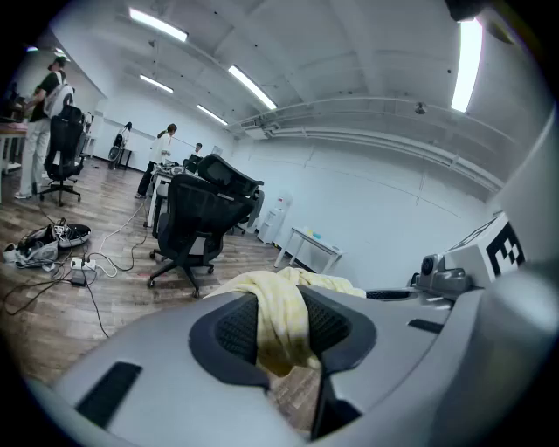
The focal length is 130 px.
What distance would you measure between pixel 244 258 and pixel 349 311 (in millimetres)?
2024

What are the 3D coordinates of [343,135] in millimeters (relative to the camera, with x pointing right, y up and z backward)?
(1235, 1641, -2080)

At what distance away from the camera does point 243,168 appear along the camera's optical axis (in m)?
4.679

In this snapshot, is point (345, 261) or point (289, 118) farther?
point (289, 118)

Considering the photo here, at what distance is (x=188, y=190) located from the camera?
1.834 feet

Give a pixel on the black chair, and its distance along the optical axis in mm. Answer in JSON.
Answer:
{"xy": [200, 219], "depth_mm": 735}

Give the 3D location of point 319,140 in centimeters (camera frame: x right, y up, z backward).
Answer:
(102.8, 205.2, -293.4)

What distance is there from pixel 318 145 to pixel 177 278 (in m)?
3.657

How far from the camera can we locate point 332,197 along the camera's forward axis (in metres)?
2.545

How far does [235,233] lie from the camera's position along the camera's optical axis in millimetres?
2804

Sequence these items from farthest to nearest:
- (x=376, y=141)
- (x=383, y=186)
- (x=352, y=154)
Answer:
1. (x=352, y=154)
2. (x=383, y=186)
3. (x=376, y=141)

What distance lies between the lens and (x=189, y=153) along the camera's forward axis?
428.3 cm

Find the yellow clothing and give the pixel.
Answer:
(285, 318)

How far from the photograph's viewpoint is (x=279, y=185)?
11.338 feet

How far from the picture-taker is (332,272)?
2283 millimetres

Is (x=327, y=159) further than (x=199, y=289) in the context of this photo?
Yes

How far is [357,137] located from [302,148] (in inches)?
61.14

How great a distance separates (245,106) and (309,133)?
2.543 meters

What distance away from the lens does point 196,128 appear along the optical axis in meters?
4.016
